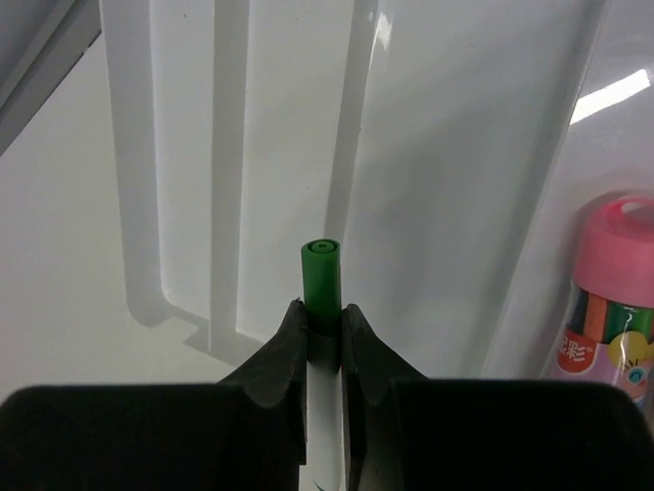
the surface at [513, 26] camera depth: 18.6 cm.
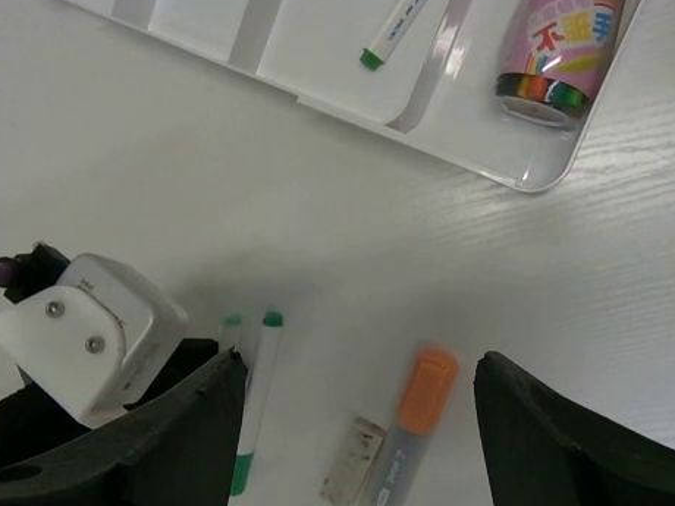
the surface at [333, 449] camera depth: 34.3 cm.
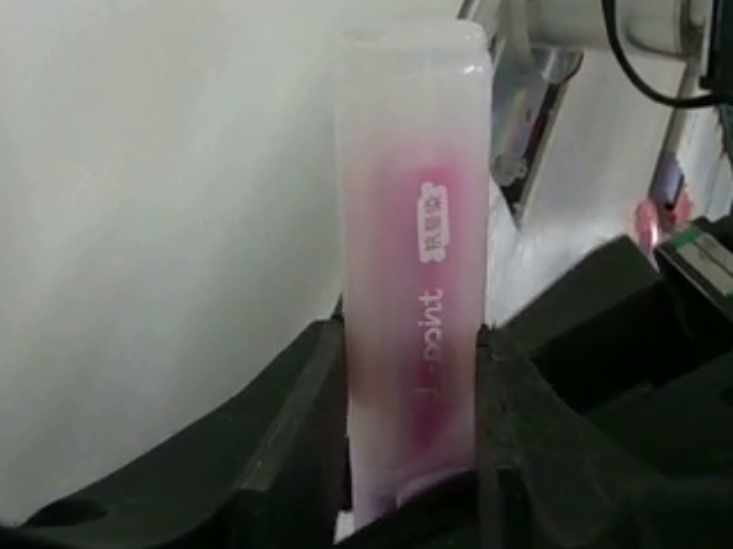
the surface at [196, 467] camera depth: 8.9 cm.
